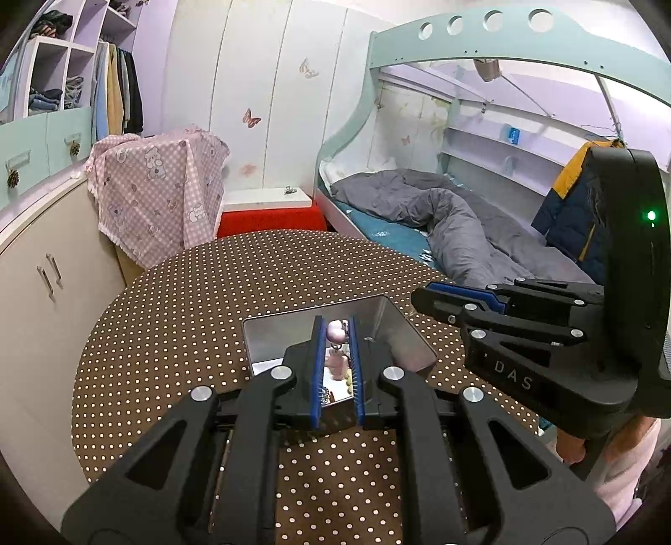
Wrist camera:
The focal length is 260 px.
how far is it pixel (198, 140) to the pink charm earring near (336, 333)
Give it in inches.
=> 46.4 in
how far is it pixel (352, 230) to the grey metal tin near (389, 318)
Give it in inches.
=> 43.8 in
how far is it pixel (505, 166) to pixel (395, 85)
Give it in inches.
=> 39.1 in
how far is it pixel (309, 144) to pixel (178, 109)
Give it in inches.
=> 36.5 in
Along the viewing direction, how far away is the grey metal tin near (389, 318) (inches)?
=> 9.9 in
